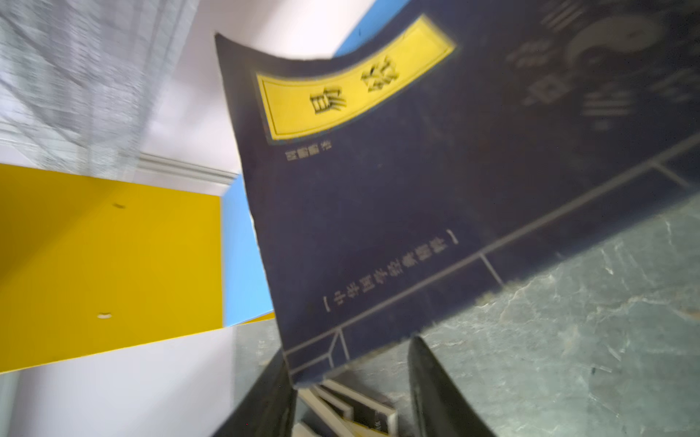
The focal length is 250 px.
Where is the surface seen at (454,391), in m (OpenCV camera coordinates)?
(0.027, 0.045, 0.066)

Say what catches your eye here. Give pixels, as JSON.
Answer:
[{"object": "navy book", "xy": [416, 189]}]

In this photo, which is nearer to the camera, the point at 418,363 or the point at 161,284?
the point at 418,363

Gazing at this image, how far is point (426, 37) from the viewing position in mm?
131

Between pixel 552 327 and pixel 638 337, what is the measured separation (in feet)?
0.163

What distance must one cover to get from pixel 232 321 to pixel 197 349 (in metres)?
0.419

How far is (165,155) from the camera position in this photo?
0.622 metres

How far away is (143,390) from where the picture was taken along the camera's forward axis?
55.5 cm

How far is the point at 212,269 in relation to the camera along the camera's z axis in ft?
1.195

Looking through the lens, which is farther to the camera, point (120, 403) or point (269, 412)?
point (120, 403)

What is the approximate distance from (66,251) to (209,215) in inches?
6.06

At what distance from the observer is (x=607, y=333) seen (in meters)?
0.187

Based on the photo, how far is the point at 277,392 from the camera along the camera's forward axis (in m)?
0.069

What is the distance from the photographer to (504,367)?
231mm

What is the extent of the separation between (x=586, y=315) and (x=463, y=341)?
107mm

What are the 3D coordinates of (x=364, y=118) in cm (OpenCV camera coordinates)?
(0.6, -4.3, 12.4)

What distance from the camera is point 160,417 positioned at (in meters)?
0.571

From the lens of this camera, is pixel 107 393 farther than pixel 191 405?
No
